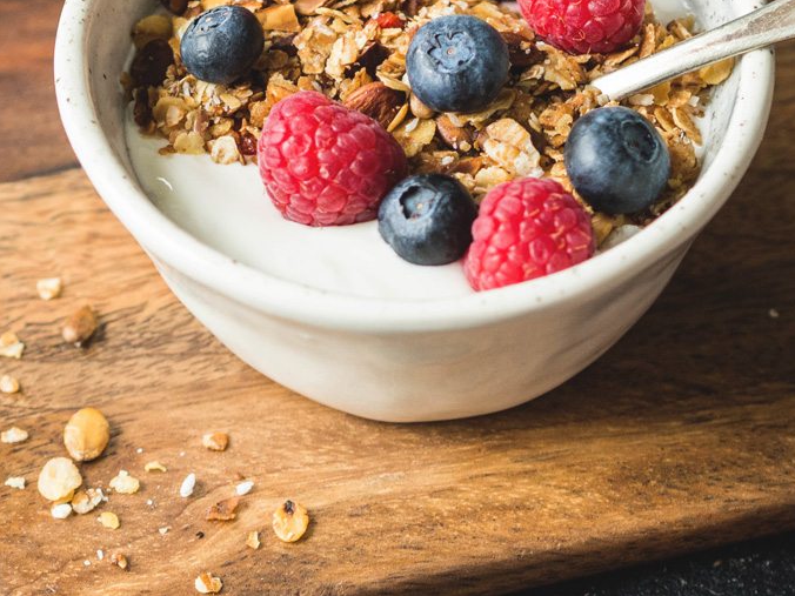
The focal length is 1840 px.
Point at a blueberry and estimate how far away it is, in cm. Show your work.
Location: (618, 160)
Endpoints: (579, 118), (653, 202)
Span in the image = √((653 − 579)² + (202 − 118)²) = 112 px
True span ≈ 1.8 cm
Depth = focal length × true span / span in the image = 1840 × 1.8 / 112 = 29.6 cm
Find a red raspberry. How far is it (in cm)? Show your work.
Location: (326, 161)
Endpoints: (260, 132), (387, 189)
Span in the image = √((387 − 260)² + (189 − 132)²) = 139 px
True span ≈ 2.2 cm
Depth = focal length × true span / span in the image = 1840 × 2.2 / 139 = 29.1 cm
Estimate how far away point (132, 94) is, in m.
0.320
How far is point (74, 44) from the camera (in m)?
0.304
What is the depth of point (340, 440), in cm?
32.4
